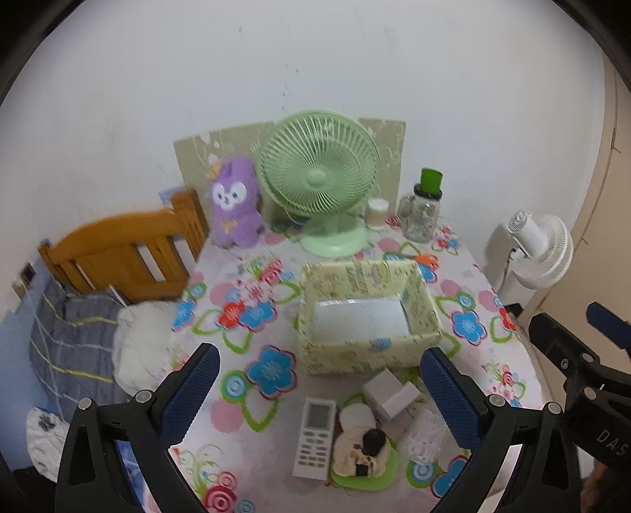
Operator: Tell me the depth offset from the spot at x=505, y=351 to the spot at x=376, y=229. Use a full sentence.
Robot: Along the optical axis, the spot at x=376, y=229 lies beyond the spot at x=505, y=351 by 282 mm.
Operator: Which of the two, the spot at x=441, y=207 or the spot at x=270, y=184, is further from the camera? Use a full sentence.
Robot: Between the spot at x=441, y=207 and the spot at x=270, y=184, the more distant from the lens is the spot at x=441, y=207.
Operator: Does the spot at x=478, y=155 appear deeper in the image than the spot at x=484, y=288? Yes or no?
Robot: yes
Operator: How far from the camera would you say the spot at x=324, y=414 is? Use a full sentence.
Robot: From the lens, the spot at x=324, y=414 is about 298 mm away.
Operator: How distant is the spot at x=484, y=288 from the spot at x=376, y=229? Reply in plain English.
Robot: Straight-line distance, the spot at x=376, y=229 to the spot at x=484, y=288: 322 mm.
